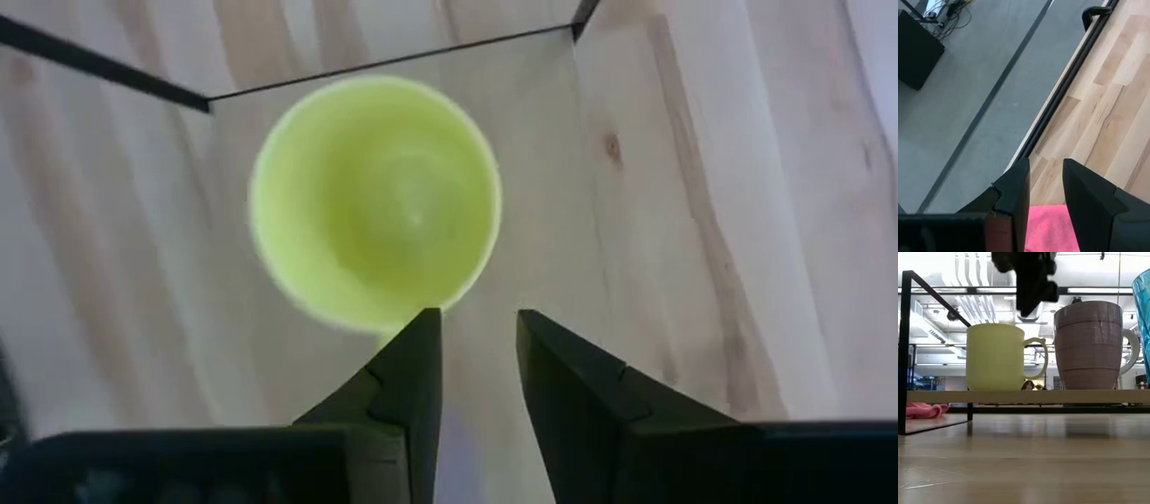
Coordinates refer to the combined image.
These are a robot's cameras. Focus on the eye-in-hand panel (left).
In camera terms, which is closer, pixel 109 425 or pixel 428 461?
pixel 428 461

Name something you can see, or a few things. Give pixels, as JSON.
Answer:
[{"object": "yellow mug", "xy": [372, 198]}]

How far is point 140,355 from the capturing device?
32.0 centimetres

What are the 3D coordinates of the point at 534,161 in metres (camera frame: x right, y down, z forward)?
(0.045, -0.047, 0.239)

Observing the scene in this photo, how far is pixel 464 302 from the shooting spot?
252 mm

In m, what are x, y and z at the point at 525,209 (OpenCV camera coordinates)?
(0.041, -0.022, 0.242)

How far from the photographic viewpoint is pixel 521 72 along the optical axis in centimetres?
23.4

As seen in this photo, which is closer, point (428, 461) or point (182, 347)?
point (428, 461)

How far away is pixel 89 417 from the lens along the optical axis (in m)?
0.328

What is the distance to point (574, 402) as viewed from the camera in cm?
7.6

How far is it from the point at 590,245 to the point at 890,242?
0.187 m

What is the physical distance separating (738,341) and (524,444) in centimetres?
14.9

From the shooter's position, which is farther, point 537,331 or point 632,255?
point 632,255

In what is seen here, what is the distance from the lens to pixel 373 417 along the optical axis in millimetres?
59

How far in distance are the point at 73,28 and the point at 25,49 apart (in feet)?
0.664

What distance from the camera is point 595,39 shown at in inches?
10.70

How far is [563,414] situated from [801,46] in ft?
0.977

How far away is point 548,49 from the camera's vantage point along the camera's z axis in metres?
0.232
